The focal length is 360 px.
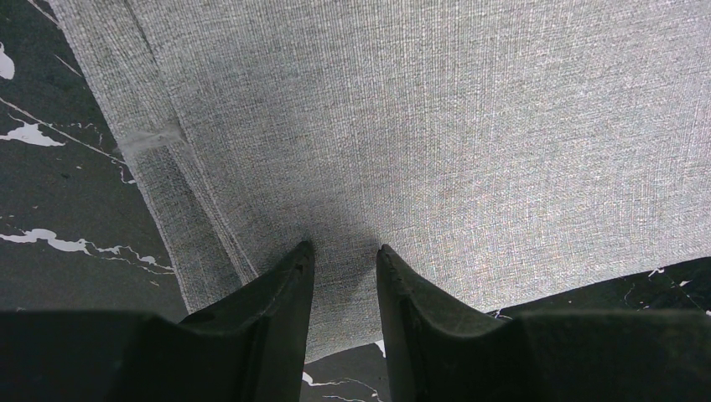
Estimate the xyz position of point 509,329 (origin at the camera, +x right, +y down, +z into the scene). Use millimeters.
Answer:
(15, 12, 34)

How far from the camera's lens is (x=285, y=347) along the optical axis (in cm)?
8.6

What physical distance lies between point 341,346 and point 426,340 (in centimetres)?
11.4

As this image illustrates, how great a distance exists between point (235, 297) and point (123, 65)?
72 millimetres

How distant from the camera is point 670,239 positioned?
166 millimetres

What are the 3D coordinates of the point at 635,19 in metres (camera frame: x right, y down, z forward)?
(0.099, -0.064, 0.123)

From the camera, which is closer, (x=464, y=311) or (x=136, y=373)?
(x=136, y=373)

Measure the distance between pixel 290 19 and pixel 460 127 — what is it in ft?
0.226

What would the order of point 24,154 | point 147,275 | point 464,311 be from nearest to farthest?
point 464,311, point 24,154, point 147,275

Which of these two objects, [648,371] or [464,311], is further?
[464,311]

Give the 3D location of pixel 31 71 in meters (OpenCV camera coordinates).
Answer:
(-0.089, -0.037, 0.100)

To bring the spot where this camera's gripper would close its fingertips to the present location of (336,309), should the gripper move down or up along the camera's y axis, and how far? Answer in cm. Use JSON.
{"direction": "down", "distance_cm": 2.7}

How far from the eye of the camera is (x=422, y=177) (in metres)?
0.138

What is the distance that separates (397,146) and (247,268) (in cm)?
7.2

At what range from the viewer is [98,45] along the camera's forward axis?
0.318 ft

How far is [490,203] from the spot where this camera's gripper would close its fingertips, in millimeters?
63

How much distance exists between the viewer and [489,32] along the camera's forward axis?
0.383 feet

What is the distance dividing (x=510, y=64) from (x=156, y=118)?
0.116 metres

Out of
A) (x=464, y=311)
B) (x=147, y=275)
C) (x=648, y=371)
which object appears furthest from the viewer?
(x=147, y=275)

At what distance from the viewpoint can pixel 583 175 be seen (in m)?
0.152

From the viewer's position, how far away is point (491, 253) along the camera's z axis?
15.9cm

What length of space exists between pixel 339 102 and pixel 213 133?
41 millimetres

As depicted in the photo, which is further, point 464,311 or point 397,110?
point 397,110

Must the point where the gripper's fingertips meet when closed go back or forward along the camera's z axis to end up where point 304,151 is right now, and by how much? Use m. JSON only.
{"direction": "back", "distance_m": 0.025}

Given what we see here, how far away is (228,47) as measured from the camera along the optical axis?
0.337 ft

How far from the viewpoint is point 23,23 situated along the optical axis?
9.4 centimetres

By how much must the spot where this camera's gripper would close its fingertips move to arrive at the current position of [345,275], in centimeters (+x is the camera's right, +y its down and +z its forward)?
(0.1, 1.2, 0.1)
